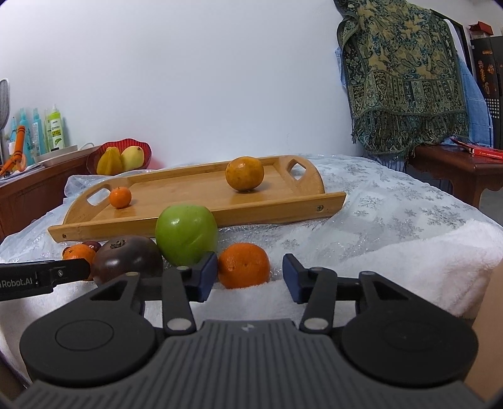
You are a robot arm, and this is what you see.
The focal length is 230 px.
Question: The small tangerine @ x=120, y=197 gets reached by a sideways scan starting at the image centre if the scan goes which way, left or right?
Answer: Left.

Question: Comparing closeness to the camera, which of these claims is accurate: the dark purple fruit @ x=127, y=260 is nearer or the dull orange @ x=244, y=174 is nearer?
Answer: The dark purple fruit is nearer.

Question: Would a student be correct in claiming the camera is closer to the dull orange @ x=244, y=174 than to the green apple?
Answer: No.

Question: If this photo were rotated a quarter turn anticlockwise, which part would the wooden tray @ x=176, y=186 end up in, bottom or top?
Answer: Bottom.

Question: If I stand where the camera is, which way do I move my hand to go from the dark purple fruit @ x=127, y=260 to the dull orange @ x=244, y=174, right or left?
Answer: Right.

